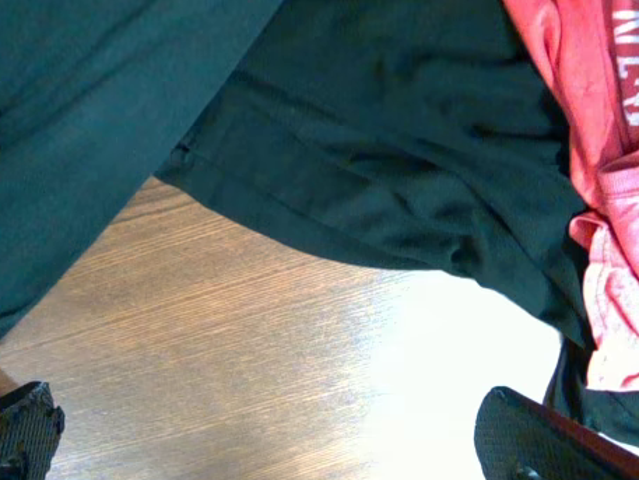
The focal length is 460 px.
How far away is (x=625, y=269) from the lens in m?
0.348

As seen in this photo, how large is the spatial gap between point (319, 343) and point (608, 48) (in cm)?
29.4

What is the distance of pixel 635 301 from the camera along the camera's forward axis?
35.3cm

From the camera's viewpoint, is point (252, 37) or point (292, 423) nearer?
point (252, 37)

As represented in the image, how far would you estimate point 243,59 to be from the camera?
330 millimetres

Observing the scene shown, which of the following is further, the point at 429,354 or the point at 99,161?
the point at 429,354

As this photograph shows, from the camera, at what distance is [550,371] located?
389mm

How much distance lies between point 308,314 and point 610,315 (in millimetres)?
222

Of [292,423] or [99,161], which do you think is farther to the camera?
[292,423]

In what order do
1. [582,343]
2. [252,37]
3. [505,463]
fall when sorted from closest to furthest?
[505,463]
[252,37]
[582,343]

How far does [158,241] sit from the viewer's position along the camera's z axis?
13.73 inches

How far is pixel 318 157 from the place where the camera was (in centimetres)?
34.6

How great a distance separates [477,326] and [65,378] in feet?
1.112

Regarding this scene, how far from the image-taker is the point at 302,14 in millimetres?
328

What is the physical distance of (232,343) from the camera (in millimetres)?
362

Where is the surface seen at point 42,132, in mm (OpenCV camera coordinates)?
(-216, -84, 330)

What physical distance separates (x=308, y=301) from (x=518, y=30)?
0.250 meters

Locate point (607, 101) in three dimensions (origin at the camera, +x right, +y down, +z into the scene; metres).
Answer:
(0.198, -0.096, 0.338)

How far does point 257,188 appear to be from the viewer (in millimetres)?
347

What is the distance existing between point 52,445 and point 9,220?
31.0 cm

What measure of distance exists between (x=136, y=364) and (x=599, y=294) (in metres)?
0.358

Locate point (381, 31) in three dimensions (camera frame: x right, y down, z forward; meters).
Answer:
(0.043, -0.150, 0.333)

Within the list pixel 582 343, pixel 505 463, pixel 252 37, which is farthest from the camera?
pixel 582 343
